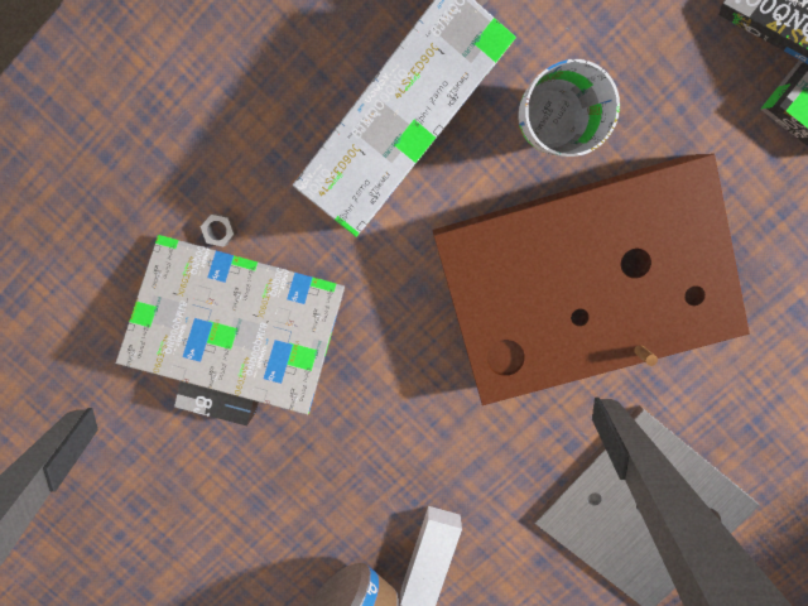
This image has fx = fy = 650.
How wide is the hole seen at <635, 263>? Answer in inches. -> around 0.7 in
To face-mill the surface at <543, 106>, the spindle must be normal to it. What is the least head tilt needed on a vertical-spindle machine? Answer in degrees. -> around 0°
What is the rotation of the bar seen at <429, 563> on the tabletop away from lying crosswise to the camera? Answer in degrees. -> around 74°
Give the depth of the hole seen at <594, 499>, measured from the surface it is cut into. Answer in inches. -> around 0.2 in
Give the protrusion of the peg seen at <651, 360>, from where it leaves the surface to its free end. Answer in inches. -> around 0.9 in
